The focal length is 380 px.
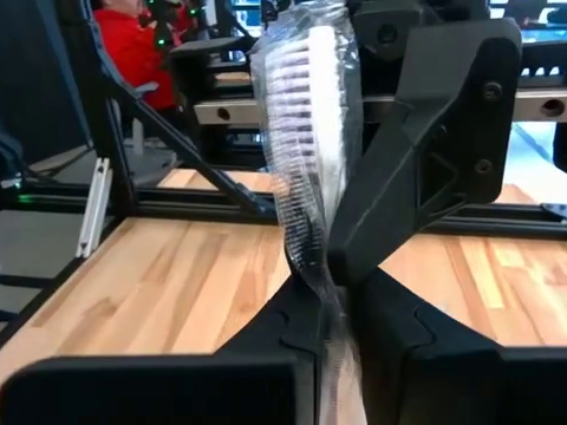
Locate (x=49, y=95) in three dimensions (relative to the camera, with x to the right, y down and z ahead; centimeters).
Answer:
(-168.5, -84.7, 282.6)

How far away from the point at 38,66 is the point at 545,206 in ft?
10.434

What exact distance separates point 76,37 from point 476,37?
1.826 ft

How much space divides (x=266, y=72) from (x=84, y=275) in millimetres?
526

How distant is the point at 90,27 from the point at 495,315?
62.1 cm

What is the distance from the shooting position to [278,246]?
56.7 centimetres

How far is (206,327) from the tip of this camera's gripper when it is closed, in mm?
366

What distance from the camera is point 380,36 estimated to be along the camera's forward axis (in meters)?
0.128

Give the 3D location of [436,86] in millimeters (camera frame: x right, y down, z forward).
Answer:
(40, -33, 98)

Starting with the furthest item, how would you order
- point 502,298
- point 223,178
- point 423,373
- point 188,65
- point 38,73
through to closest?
point 38,73 → point 223,178 → point 502,298 → point 188,65 → point 423,373

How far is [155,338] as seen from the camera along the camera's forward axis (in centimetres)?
43.1

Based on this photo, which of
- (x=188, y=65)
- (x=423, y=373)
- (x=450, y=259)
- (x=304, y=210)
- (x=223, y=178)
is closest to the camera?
(x=423, y=373)

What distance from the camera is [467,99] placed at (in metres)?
0.100

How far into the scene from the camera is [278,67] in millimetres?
87

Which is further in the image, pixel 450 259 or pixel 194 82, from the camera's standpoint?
pixel 450 259

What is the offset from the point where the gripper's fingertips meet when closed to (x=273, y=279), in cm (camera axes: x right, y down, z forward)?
(-2.9, 7.0, 39.8)

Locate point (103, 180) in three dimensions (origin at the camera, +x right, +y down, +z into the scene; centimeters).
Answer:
(-27.3, -5.0, 59.7)

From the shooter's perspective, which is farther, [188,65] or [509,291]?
[509,291]

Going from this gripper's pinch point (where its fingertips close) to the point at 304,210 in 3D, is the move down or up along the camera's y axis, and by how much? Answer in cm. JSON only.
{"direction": "up", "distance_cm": 1.8}

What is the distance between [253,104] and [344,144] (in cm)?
7.6

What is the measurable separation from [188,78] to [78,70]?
46.9 centimetres

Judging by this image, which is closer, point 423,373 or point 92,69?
point 423,373

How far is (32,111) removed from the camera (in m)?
2.786

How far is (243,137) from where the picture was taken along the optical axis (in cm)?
16.5

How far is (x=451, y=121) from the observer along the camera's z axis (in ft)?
0.333

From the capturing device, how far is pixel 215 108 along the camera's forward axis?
160 mm

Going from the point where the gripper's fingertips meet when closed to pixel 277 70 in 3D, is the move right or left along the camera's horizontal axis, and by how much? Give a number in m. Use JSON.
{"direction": "left", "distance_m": 0.018}
